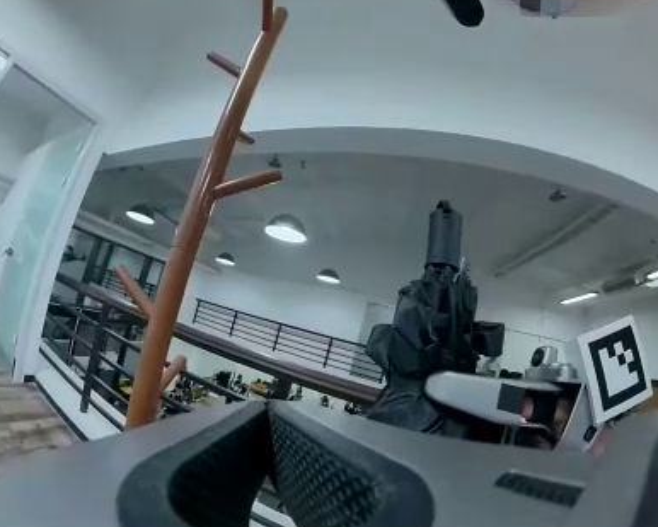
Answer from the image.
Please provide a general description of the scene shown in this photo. The photo shows a bright indoor space with white walls, dark railings and lamps hanging from the ceiling. A brown coat rack with several pegs stands on the left, while a large piece of equipment with a black covering is visible on the right. Dark parts of a gripper occupy the bottom of the view.
Let me know the depth of point x=138, y=86. Use inches. Digits only. 71.2
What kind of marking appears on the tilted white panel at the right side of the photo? A black-and-white square fiducial pattern.
distance the stand at x=195, y=212 and point x=473, y=459
Use inches. Digits only. 13.1
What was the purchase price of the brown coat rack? The photo cannot show its price.
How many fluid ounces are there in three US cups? Three US cups equal 24 US fluid ounces.
